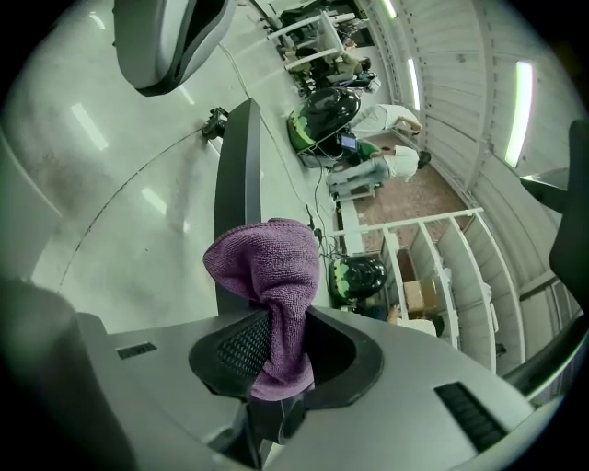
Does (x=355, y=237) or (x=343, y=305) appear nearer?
(x=343, y=305)

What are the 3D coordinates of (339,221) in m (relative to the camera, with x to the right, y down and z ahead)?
(0.894, -0.259, 2.534)

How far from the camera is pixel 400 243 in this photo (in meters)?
1.819

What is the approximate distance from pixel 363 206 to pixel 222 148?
9.224ft

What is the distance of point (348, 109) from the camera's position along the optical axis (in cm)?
49.6

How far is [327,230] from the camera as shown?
125.6 centimetres

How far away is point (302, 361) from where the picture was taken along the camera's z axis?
0.082 metres

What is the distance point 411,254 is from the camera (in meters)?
1.569

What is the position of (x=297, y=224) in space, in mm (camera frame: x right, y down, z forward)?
(5, -8, 109)

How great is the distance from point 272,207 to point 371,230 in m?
1.438

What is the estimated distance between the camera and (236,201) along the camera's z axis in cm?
13.2

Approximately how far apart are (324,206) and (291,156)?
2.423ft

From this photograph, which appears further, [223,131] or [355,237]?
[355,237]

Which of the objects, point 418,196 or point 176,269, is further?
point 418,196

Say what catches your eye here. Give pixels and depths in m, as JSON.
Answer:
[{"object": "small caster", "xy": [215, 121], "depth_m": 0.183}, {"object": "TV stand", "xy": [236, 155], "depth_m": 0.143}, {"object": "purple cloth", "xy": [266, 276], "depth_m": 0.095}]

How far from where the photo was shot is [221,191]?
5.63 inches

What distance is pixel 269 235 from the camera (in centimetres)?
9.8

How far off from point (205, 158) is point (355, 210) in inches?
107.22
